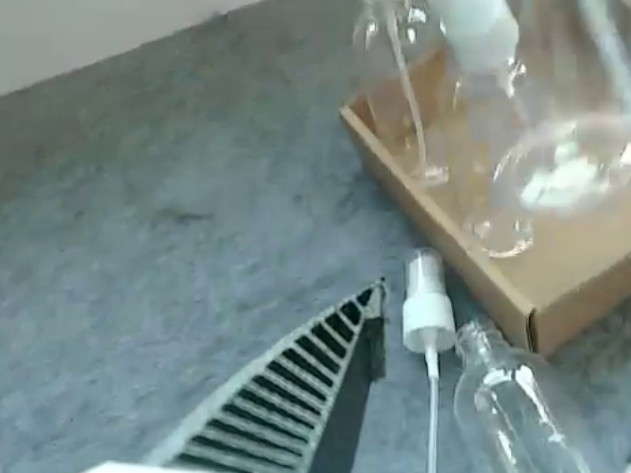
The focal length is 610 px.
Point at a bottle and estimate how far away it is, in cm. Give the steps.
Pixel: (530, 446)
Opposite edges: (469, 456), (574, 408)
Span in the image = sqrt((574 - 469)**2 + (456 - 408)**2) = 115 px
Physical span ~ 4.5 cm
Depth = focal length * physical span / span in the image = 610 * 4.5 / 115 = 23.9 cm
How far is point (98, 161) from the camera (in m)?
0.396
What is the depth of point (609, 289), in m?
0.246
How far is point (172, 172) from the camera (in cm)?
37.5
